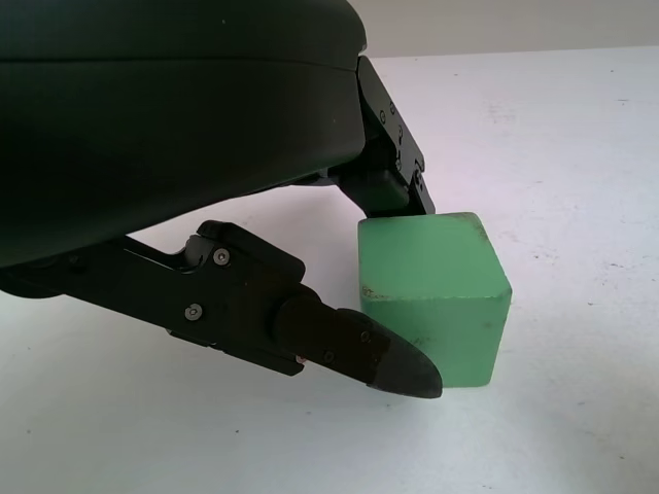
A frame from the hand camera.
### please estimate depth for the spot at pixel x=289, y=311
Around 89 millimetres.

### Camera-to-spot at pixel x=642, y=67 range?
Roughly 373 millimetres.

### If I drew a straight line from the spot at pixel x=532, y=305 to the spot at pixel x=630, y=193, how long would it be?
Roughly 113 millimetres in a straight line.

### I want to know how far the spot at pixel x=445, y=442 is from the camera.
That's 129 millimetres.

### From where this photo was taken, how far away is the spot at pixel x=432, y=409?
Its depth is about 139 millimetres.

